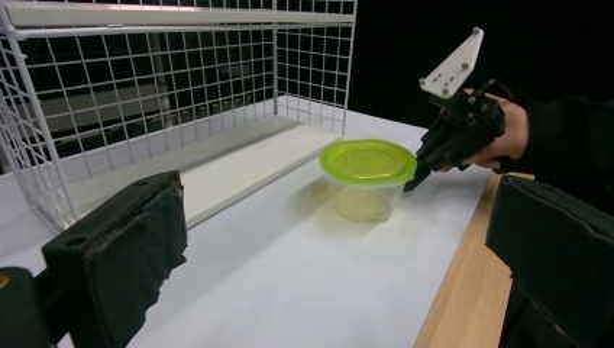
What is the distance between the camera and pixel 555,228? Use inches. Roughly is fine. 3 inches
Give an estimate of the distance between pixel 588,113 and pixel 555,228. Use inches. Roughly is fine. 15 inches
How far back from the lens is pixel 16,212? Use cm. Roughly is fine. 33 centimetres
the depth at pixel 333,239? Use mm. 321 millimetres
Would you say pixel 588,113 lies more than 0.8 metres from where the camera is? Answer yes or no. no
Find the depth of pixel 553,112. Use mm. 357 millimetres
